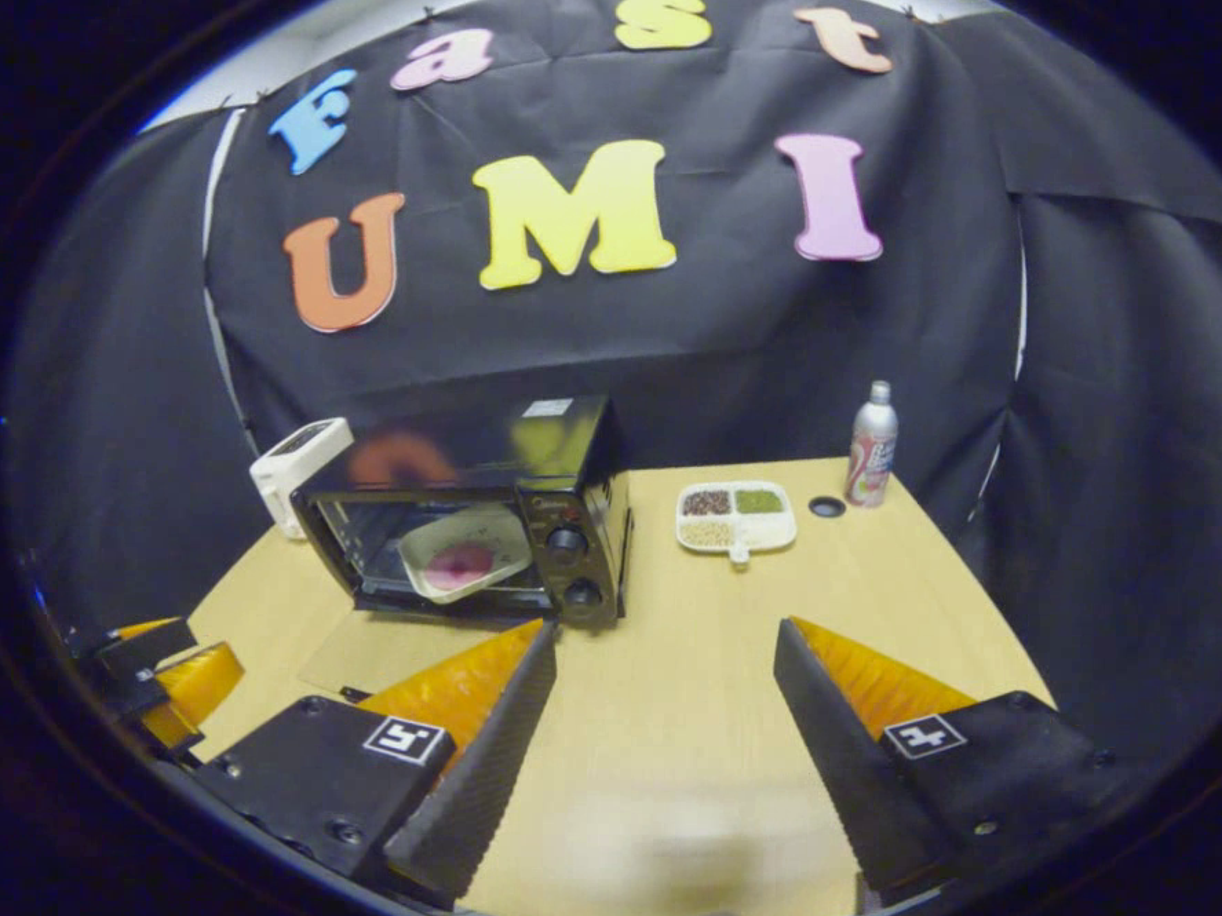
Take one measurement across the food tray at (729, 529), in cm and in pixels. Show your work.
Real span: about 16.3 cm
Edges: (675, 522), (795, 522)
Apparent span = 795 - 675 = 120 px
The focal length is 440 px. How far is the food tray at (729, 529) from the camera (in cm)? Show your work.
Depth = focal length * real span / apparent span = 440 * 16.3 / 120 = 59.8 cm
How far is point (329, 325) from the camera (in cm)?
67.5
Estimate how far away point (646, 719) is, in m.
0.323
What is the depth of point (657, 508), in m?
0.657
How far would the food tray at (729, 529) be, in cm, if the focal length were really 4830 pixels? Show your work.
Depth = focal length * real span / apparent span = 4830 * 16.3 / 120 = 656.1 cm
